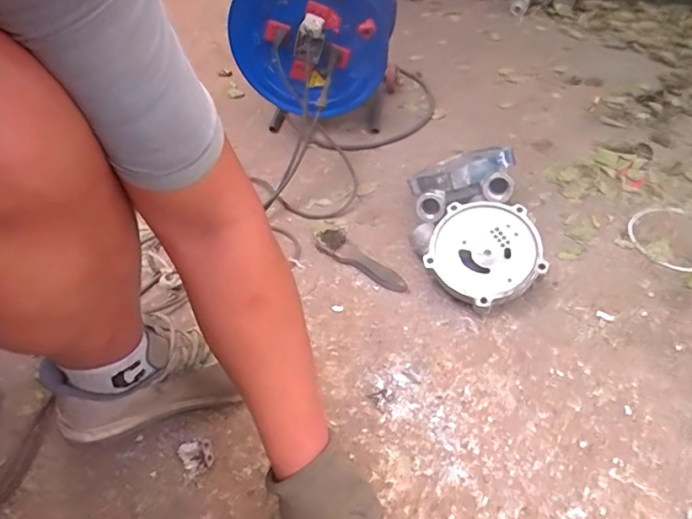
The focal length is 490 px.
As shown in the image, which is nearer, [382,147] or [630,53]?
[382,147]

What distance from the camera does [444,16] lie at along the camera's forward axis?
1.518 m

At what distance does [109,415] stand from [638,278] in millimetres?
772

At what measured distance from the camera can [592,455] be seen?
1.954 feet

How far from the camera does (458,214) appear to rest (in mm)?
783

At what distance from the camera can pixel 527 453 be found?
0.601 metres

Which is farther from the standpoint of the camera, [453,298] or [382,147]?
[382,147]

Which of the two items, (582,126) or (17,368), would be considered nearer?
(17,368)

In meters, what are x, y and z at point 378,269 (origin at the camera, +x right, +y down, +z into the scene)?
(0.053, 0.016, 0.805)

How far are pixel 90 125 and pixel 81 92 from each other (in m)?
0.021

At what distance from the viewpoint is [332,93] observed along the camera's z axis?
102.8 cm

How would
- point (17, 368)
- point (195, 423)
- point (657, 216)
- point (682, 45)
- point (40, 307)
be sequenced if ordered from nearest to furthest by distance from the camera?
1. point (40, 307)
2. point (195, 423)
3. point (17, 368)
4. point (657, 216)
5. point (682, 45)

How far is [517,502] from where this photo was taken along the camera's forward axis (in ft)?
1.848

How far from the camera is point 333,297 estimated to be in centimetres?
79.7

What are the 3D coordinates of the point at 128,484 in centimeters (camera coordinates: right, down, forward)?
(-27.2, 28.1, 62.4)

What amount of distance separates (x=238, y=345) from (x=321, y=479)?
0.150 metres

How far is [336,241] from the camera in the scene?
33.19 inches

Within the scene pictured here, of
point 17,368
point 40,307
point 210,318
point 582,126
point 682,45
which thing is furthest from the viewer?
point 682,45

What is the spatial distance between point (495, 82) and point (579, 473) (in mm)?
965

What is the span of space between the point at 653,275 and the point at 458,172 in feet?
1.120

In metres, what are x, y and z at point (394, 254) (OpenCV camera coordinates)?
(0.085, -0.010, 0.859)

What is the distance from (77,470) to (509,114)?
1.033 meters

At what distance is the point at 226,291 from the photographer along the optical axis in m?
0.397
